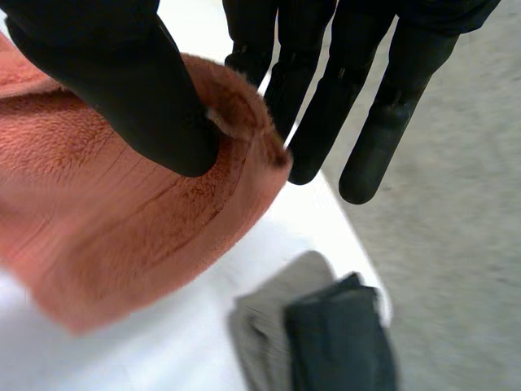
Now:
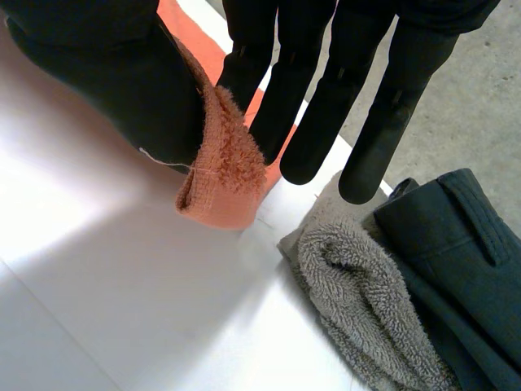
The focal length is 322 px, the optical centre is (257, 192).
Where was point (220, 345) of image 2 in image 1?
[171, 349]
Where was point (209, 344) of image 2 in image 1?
[165, 346]
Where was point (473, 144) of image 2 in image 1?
[441, 251]
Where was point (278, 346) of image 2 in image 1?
[204, 359]
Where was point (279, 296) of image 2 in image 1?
[218, 330]
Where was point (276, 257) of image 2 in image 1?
[228, 304]
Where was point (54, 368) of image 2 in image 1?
[93, 336]
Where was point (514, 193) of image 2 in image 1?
[464, 301]
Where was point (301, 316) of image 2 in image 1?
[227, 346]
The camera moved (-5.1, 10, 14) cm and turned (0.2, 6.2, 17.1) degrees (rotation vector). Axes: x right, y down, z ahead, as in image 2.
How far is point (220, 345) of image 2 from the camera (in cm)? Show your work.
In image 1: (171, 349)
Lens distortion: small
With the camera's turn undone = (171, 349) rotated by (-0.2, -6.2, -17.1) degrees = (185, 379)
Shift in x = 185 - 220 = -35 px
Pixels from centre = 185 - 257 = -72 px
Depth = (focal length * move right - pixels from centre * move ahead) / shift = (322 * (-5.1) - (-72) * 14) / (-35) = (-1642.2 - (-1008)) / (-35) = -634.2 / (-35) = 18.1 cm
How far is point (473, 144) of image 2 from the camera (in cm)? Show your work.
In image 1: (441, 251)
Lens distortion: small
With the camera's turn undone = (441, 251) rotated by (-0.2, -6.2, -17.1) degrees = (406, 200)
Shift in x = 406 - 473 = -67 px
Pixels from centre = 406 - 257 = 149 px
Depth = (focal length * move right - pixels from centre * move ahead) / shift = (322 * (-5.1) - 149 * 14) / (-67) = (-1642.2 - 2086) / (-67) = -3728.2 / (-67) = 55.6 cm
